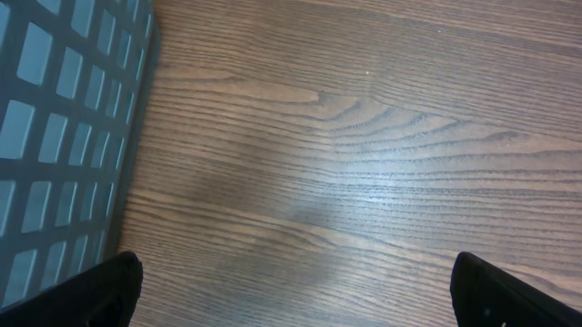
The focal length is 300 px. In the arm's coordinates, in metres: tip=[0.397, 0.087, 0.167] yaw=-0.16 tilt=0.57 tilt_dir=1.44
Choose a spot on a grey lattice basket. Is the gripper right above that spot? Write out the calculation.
Grey lattice basket: pixel (79, 44)
Where the gripper would land: (294, 224)
Error right in the picture: about -0.120 m
Error up in the picture: about 0.106 m
Picture right, in the arm's axes = (cos(yaw), sin(yaw)) = (cos(-0.16), sin(-0.16)) = (0.987, -0.159)
Picture up, in the arm's axes = (-sin(yaw), cos(yaw)) = (0.159, 0.987)
Move = error right * picture right + error up * picture up = -0.120 * (0.987, -0.159) + 0.106 * (0.159, 0.987) = (-0.102, 0.124) m
Goal = tip + move = (0.397, 0.087) + (-0.102, 0.124) = (0.295, 0.211) m
Distance to move = sqrt((-0.102)^2 + 0.124^2) = 0.161 m
Lined up (within 0.02 m)? 0.161 >= 0.02, so no
